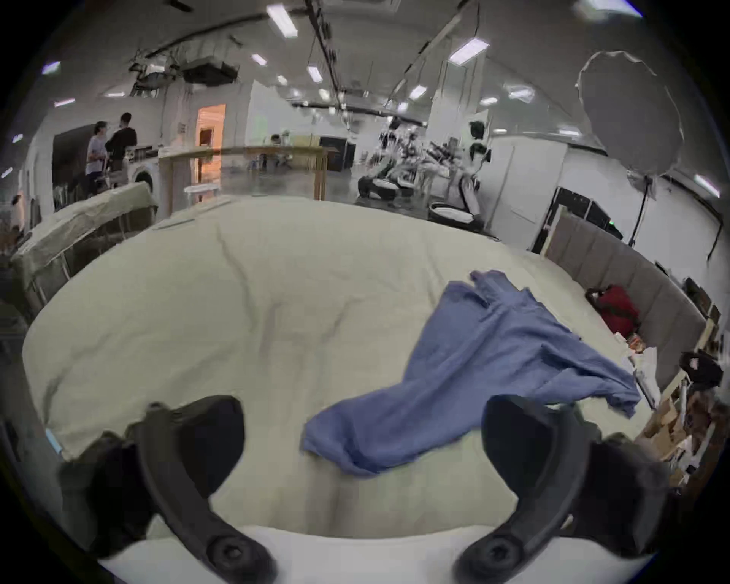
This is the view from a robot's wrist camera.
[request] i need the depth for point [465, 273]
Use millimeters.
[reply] Around 544mm
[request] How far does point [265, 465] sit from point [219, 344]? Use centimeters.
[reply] Around 15.9cm
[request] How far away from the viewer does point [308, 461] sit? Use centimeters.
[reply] Around 14.8cm
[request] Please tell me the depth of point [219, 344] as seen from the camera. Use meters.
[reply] Around 0.228m
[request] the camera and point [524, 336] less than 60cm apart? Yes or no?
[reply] Yes
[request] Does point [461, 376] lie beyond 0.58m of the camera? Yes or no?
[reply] No
